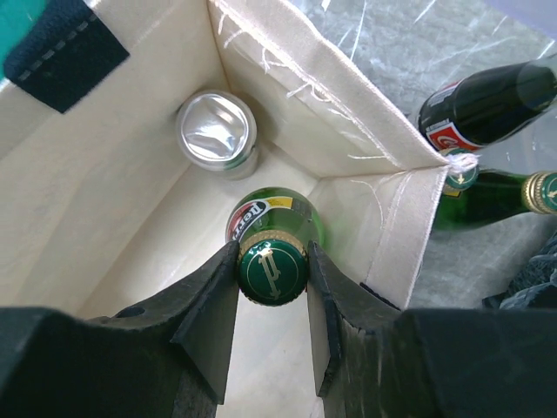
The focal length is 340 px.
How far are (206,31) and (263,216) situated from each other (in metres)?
0.109

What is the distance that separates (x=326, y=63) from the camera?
13.9 cm

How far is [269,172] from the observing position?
381mm

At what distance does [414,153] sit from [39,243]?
8.46 inches

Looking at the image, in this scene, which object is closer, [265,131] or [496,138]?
[496,138]

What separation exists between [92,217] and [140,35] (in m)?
0.158

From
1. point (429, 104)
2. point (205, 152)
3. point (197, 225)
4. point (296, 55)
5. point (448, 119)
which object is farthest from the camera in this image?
point (197, 225)

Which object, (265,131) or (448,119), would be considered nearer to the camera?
(448,119)

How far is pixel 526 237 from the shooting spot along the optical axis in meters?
0.416

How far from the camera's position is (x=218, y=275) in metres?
0.106

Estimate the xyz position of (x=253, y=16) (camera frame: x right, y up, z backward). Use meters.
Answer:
(-0.013, 0.081, -0.144)

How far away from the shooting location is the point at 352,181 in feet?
0.804

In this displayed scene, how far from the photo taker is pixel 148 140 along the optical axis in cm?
24.5

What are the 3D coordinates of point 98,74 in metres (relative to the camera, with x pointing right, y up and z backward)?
(-0.078, 0.055, -0.142)

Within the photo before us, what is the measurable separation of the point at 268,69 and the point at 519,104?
159mm

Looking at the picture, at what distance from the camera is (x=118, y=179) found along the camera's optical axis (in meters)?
0.254

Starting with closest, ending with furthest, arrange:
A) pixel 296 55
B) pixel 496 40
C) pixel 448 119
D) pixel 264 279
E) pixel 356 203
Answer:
pixel 264 279, pixel 296 55, pixel 356 203, pixel 448 119, pixel 496 40

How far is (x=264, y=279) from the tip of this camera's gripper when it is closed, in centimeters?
3.7

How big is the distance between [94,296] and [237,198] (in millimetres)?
183

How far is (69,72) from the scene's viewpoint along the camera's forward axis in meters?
0.129

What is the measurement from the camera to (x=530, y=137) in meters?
0.399

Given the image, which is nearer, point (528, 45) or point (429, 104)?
point (429, 104)

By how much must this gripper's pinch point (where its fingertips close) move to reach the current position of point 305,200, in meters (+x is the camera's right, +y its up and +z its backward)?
(0.018, 0.022, -0.053)

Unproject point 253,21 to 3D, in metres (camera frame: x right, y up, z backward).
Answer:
(-0.013, 0.080, -0.146)

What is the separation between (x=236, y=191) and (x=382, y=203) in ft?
0.772

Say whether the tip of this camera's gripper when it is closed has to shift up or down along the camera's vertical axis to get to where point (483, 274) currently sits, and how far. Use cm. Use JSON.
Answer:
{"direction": "down", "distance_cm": 6.3}

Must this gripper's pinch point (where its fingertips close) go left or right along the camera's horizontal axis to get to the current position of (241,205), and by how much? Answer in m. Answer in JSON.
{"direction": "left", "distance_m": 0.020}
